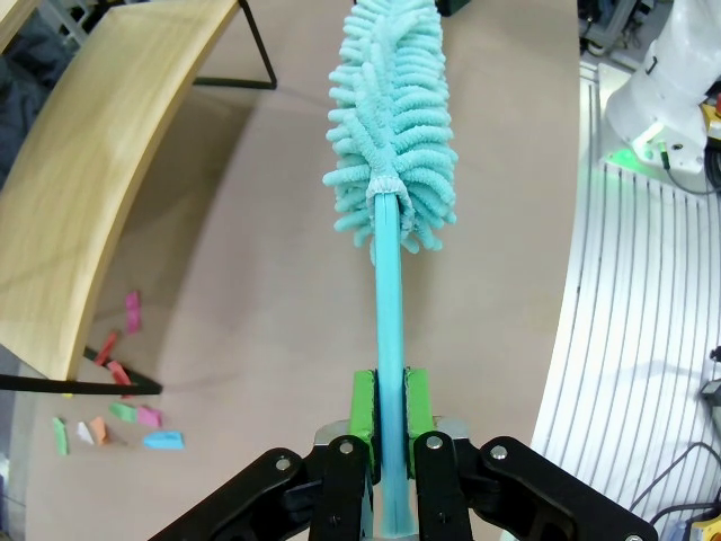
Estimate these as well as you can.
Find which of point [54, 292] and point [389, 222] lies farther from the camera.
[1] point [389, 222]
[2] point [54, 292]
2
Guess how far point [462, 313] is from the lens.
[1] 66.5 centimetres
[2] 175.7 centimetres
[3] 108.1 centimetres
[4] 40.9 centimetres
4
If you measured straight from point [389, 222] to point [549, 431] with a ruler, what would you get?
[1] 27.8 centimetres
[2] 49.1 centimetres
2
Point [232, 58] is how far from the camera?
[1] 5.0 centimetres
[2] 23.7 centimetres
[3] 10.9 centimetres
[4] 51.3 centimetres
4
